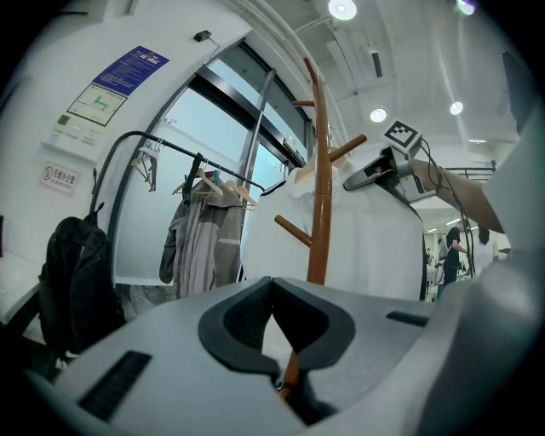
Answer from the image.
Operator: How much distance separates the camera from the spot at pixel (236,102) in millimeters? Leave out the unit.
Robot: 1166
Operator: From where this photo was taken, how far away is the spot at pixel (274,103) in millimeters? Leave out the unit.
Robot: 1922
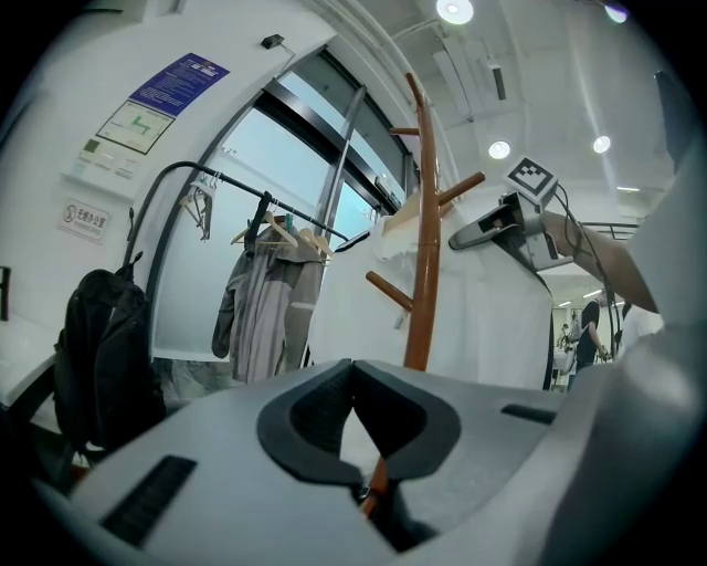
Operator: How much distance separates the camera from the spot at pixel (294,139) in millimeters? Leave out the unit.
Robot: 1157
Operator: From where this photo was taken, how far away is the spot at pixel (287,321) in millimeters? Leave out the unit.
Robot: 567
